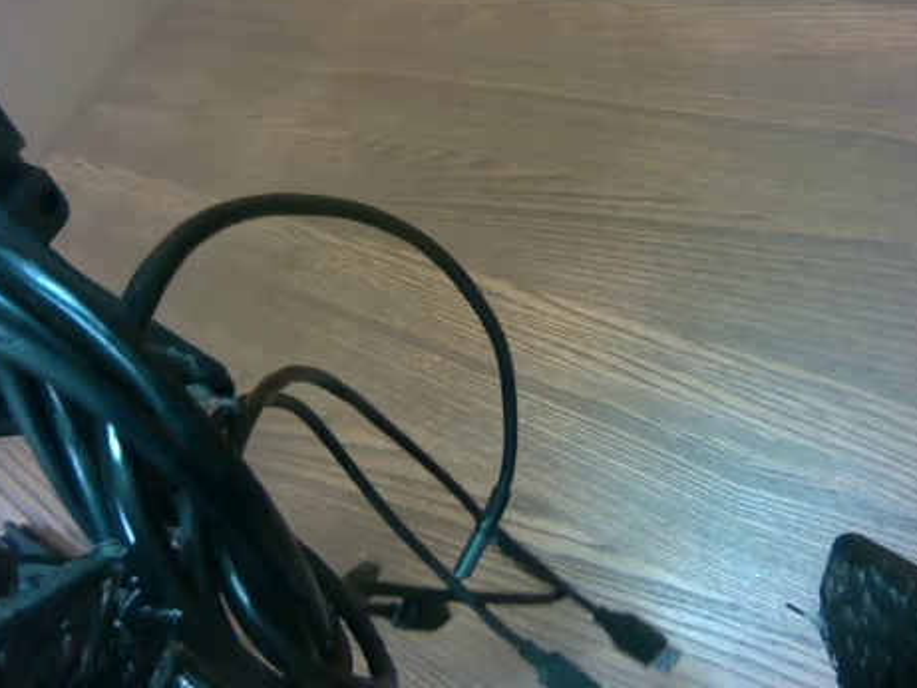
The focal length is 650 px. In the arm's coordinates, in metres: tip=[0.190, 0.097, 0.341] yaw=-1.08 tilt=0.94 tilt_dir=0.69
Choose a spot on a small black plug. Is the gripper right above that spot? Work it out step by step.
Small black plug: at (639, 639)
Going straight down, the gripper lands at: (665, 643)
Offset right in the picture ≈ -0.016 m
Offset up in the picture ≈ 0.003 m
Picture right, in the arm's axes = (cos(yaw), sin(yaw)) = (cos(-1.08), sin(-1.08)) = (0.471, -0.882)
Picture up, in the arm's axes = (-sin(yaw), cos(yaw)) = (0.882, 0.471)
Move = offset right * picture right + offset up * picture up = -0.016 * (0.471, -0.882) + 0.003 * (0.882, 0.471) = (-0.005, 0.016) m
Goal = tip + move = (0.190, 0.097) + (-0.005, 0.016) = (0.185, 0.113) m
Length of the move = sqrt((-0.005)^2 + 0.016^2) = 0.017 m
Lined up (within 0.02 m)? 0.017 < 0.02, so yes
